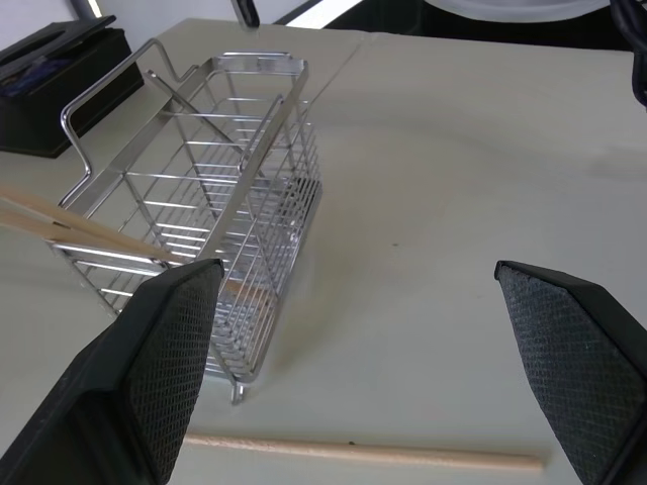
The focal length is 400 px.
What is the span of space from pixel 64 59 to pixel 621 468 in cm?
62.8

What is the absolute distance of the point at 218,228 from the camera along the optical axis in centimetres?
18.8

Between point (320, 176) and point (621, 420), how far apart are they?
0.368 meters

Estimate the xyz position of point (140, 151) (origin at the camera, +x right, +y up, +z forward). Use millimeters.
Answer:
(-115, 59, 251)

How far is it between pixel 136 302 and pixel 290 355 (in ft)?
0.748

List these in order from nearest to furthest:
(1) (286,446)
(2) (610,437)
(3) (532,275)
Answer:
1. (2) (610,437)
2. (3) (532,275)
3. (1) (286,446)

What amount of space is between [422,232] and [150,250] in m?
0.223

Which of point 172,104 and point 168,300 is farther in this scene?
point 172,104

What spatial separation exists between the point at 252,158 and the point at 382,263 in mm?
154

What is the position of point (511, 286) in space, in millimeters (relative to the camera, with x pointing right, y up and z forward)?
(44, -10, 95)

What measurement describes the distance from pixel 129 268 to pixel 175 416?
128 millimetres

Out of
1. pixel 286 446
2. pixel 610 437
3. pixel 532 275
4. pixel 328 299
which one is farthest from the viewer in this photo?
pixel 328 299

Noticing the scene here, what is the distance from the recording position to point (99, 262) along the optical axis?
187 millimetres

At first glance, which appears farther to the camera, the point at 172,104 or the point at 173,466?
the point at 172,104

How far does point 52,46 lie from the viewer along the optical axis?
50.1cm

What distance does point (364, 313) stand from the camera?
303 millimetres

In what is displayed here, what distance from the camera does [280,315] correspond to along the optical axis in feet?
1.018

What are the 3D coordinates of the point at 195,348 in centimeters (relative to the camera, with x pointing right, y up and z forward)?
(-2.6, -2.1, 8.1)

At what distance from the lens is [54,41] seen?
51.3 centimetres

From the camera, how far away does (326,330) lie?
297 mm

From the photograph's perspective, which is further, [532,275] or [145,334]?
[532,275]

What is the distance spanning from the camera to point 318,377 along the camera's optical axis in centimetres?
27.4

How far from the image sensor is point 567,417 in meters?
0.074
